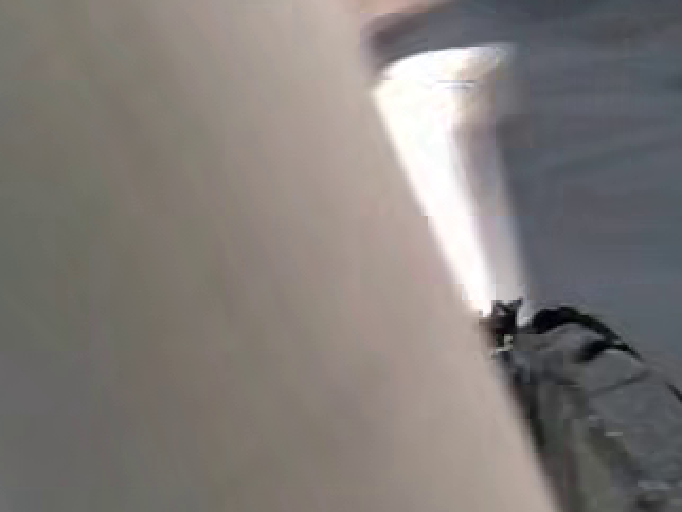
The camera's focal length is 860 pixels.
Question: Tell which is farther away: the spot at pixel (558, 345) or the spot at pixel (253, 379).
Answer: the spot at pixel (558, 345)

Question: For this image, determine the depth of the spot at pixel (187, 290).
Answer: about 0.041 m

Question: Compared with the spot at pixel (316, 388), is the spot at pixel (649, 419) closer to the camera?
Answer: no

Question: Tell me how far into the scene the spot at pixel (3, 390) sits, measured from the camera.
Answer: about 0.040 m

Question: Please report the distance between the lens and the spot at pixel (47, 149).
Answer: about 0.038 m

